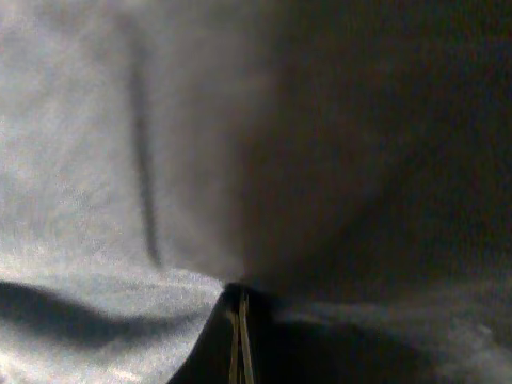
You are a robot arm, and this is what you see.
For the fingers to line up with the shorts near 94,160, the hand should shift 4.6 cm left.
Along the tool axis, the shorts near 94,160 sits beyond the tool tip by 3.1 cm.
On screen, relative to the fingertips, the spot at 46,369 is lower.
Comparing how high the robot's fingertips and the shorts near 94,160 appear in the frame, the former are lower.
